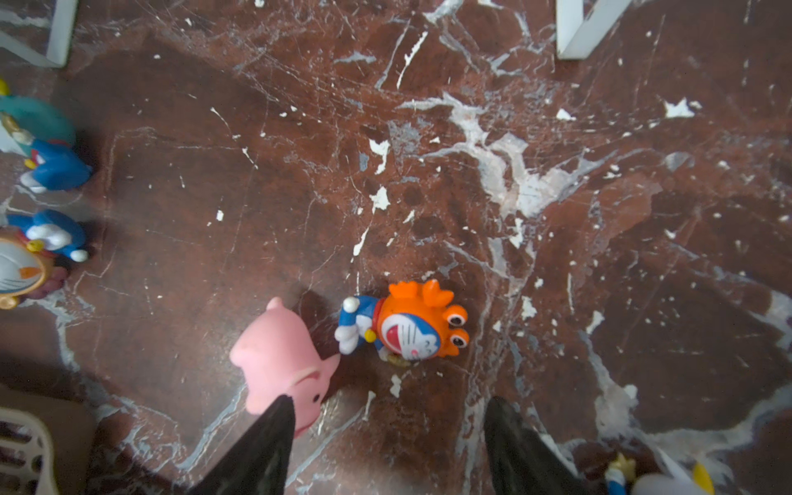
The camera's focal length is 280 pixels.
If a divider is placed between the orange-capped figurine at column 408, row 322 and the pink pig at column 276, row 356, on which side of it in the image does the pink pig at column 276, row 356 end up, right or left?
left
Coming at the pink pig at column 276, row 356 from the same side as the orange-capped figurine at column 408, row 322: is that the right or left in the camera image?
right
